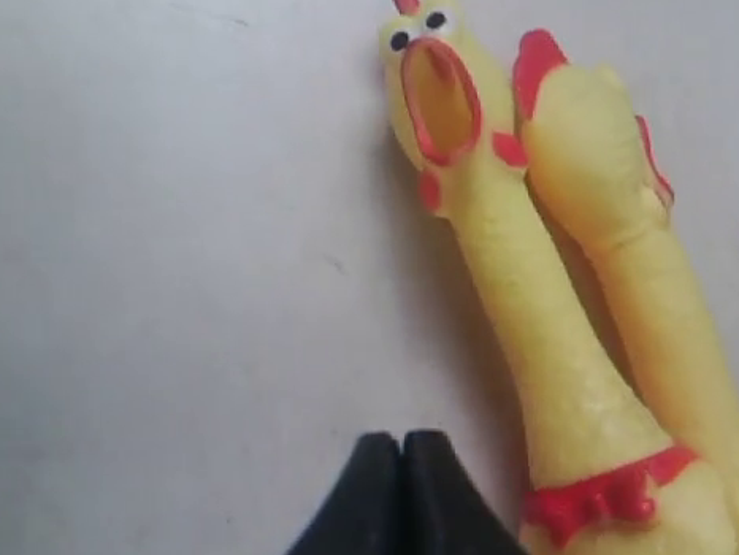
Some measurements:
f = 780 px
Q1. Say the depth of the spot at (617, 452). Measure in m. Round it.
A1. Around 0.20m.

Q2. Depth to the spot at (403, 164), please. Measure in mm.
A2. Around 259mm.

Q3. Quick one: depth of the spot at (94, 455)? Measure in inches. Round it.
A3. Around 9in.

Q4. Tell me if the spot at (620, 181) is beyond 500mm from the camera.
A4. Nope.

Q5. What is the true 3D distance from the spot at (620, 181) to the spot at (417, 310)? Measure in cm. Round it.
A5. Around 7cm.

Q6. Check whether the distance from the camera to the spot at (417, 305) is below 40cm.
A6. Yep.

